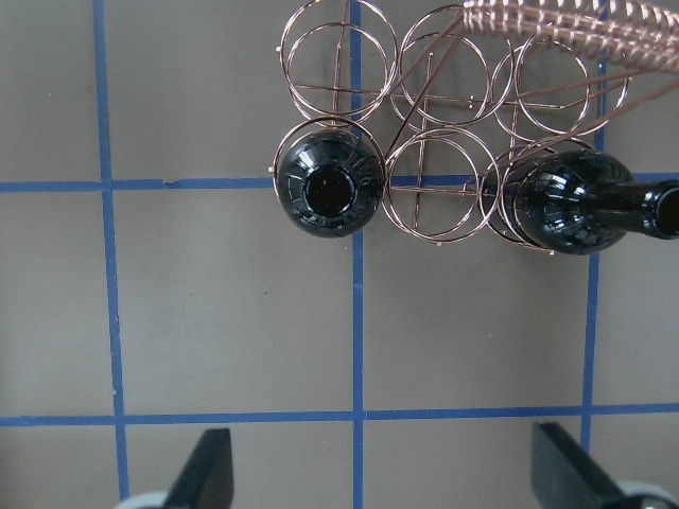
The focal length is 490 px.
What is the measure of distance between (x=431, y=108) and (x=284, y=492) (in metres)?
0.422

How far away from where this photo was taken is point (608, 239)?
31.9cm

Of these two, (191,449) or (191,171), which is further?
(191,449)

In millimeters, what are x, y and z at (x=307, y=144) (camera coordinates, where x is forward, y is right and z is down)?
(326, -26, -71)

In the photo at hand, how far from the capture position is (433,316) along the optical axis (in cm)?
49.8

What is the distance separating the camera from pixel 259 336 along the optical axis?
49.8 centimetres

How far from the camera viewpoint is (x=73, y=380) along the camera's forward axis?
0.500 meters

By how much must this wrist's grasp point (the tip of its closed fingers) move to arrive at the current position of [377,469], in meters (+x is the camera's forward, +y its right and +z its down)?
(0.356, 0.022, 0.169)

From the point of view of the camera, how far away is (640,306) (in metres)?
0.500

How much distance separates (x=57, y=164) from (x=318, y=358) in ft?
1.050

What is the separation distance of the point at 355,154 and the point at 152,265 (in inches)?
10.80

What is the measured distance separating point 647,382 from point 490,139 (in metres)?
0.303

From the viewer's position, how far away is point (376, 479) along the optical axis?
1.695 feet

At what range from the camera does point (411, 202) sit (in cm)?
48.6

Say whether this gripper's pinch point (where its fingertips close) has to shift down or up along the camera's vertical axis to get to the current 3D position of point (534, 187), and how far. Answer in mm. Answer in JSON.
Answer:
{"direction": "up", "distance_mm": 105}

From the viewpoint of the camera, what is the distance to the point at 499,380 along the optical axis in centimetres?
50.7

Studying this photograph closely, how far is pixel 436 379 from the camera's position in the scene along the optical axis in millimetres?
506

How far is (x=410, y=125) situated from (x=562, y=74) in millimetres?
156

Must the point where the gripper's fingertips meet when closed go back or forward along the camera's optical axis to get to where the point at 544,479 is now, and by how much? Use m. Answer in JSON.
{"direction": "back", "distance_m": 0.024}

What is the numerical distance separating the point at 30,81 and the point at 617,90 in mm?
570

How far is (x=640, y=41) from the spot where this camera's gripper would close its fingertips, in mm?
156

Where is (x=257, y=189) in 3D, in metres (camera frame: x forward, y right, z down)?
(0.482, -0.087, -0.061)

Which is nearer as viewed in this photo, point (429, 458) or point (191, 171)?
point (191, 171)

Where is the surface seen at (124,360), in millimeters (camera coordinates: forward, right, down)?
(498, -225, 111)
